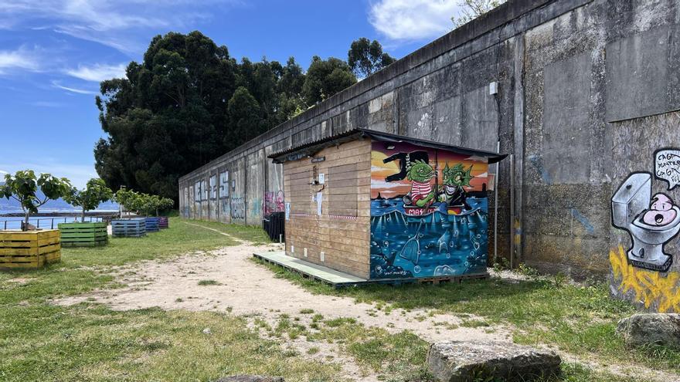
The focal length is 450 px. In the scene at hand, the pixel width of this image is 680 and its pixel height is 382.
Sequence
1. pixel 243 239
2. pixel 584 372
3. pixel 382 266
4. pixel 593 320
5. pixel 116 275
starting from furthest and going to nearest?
1. pixel 243 239
2. pixel 116 275
3. pixel 382 266
4. pixel 593 320
5. pixel 584 372

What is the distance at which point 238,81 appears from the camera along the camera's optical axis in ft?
180

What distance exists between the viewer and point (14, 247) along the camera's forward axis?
1090 cm

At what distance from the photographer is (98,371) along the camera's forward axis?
434 cm

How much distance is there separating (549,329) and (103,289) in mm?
7784

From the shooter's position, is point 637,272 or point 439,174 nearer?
point 637,272

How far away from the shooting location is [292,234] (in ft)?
39.4

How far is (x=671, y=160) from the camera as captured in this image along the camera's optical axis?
580cm

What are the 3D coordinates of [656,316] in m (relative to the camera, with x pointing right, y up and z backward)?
(3.31, -1.31, -4.68)

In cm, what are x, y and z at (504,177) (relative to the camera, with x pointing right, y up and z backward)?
(366, 29, -992)

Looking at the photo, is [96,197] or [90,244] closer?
[90,244]

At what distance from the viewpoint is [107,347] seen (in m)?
5.03

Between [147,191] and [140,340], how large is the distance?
50.7 metres

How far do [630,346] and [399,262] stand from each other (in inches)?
169

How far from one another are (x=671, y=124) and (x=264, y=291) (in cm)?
688

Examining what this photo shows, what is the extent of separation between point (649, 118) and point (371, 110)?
388 inches

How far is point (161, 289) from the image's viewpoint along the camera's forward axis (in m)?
8.77

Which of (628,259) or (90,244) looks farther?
(90,244)

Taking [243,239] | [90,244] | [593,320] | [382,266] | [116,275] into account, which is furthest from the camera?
[243,239]

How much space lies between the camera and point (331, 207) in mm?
9844

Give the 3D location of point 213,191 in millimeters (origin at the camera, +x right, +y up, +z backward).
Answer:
(-11072, 0, -39188)

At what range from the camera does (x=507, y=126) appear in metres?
9.87

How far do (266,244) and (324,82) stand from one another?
87.8ft
